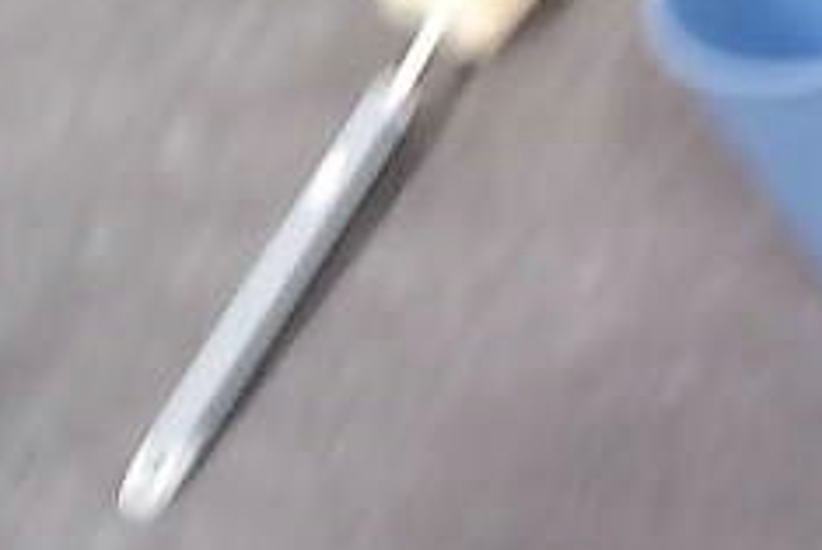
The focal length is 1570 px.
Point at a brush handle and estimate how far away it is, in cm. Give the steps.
Position in the image: (344, 180)
Opposite edges: (133, 512), (408, 73)
Apparent size = √((408 - 133)² + (512 - 73)²) = 518 px
Real size ≈ 17.5 cm
Distance = focal length × real size / apparent size = 1570 × 17.5 / 518 = 53.0 cm
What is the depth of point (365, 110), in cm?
54.4
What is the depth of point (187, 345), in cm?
52.6
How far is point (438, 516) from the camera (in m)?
0.438
